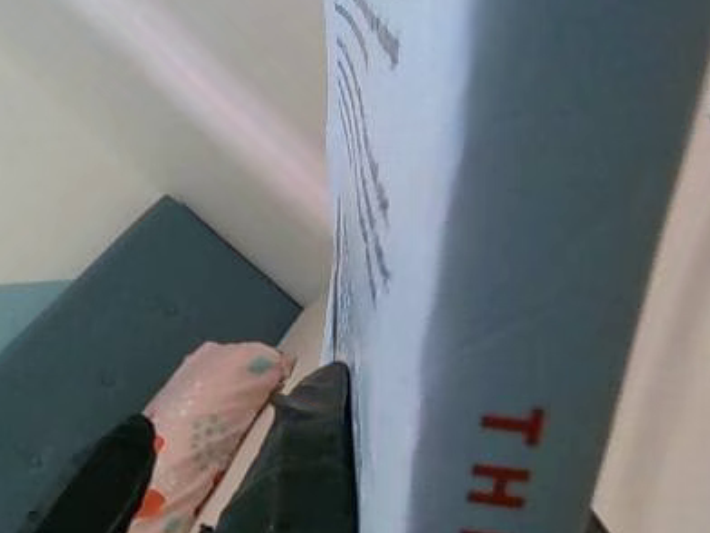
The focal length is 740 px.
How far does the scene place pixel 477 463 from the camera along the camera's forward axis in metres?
0.060

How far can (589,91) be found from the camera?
54 millimetres

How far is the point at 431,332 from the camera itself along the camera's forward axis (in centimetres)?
6.0

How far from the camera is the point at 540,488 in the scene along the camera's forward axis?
0.061 metres

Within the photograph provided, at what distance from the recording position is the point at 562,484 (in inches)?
2.42

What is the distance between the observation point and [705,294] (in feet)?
1.387

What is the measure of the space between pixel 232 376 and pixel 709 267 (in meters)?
0.925

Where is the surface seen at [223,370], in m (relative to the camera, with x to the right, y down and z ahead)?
(-0.228, 0.181, 1.256)

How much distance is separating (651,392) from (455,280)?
14.84 inches

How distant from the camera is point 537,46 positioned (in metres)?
0.053

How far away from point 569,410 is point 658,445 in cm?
33.8

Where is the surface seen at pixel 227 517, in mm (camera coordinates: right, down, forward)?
(-14, 28, 79)

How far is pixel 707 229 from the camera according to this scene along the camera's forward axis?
0.473m

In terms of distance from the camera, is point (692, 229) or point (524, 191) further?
point (692, 229)

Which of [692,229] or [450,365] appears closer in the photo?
[450,365]

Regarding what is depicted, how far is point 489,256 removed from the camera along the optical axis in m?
0.057

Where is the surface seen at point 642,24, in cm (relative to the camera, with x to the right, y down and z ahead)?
(2.0, -1.7, 5.3)

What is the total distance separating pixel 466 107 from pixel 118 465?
0.254 metres
